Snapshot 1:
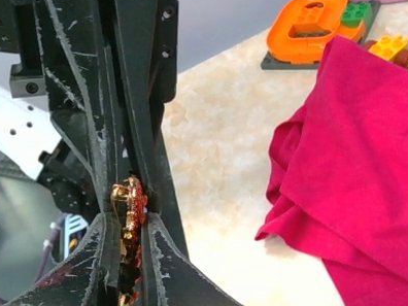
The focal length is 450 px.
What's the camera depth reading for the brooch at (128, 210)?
roughly 5.3 in
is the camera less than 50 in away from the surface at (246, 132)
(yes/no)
yes
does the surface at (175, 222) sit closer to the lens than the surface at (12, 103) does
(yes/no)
no
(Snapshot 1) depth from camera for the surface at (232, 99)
roughly 25.7 in
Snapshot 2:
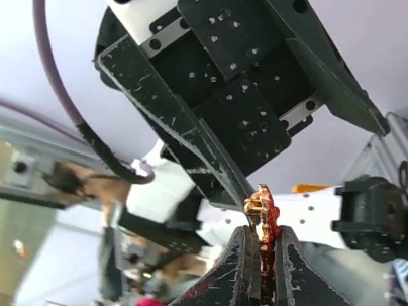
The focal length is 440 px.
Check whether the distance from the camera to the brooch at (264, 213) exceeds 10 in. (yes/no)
no
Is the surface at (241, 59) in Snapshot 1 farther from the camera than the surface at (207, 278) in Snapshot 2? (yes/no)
yes
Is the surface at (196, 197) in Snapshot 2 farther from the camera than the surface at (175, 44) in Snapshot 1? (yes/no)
yes
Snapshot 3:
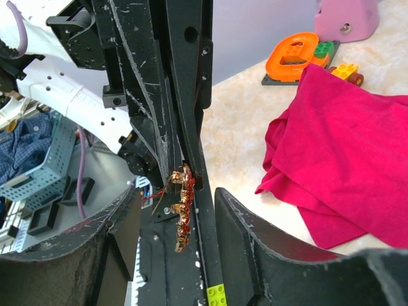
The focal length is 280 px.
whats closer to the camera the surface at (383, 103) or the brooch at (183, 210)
the brooch at (183, 210)
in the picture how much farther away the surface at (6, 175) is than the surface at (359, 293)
roughly 25.8 in
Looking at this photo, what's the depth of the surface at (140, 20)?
roughly 5.5 in
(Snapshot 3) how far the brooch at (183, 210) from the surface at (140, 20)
roughly 3.9 in
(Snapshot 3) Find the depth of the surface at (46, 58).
roughly 17.0 in
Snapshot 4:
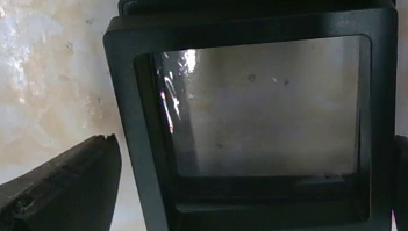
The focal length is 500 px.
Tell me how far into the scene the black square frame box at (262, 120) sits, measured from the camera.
roughly 5.9 in
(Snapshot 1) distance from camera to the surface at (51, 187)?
roughly 18.6 in
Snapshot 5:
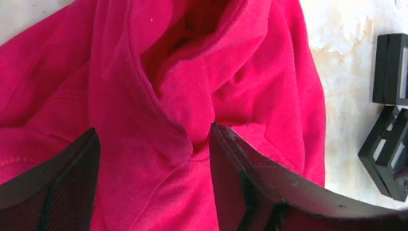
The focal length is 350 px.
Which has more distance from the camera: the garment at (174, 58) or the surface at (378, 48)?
the surface at (378, 48)
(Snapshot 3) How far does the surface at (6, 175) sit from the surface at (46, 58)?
roughly 17.0 in
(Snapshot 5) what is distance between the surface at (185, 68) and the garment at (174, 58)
roughly 0.4 in
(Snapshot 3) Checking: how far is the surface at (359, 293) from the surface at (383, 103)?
roughly 18.8 in
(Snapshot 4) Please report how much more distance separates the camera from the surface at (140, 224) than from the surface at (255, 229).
roughly 1.2 in
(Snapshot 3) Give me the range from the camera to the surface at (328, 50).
roughly 22.5 in
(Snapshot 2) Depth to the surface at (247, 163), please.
roughly 10.0 in
